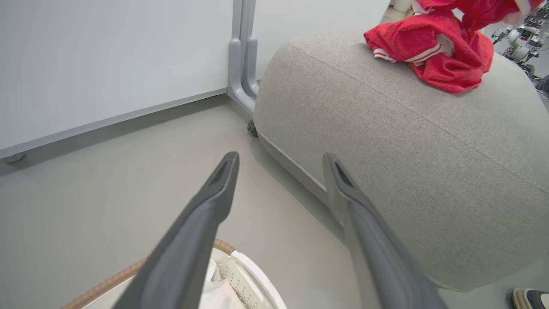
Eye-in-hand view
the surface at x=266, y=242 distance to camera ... 44.5 cm
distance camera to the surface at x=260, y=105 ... 49.2 cm
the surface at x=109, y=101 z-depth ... 47.8 cm
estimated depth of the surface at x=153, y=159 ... 53.6 cm
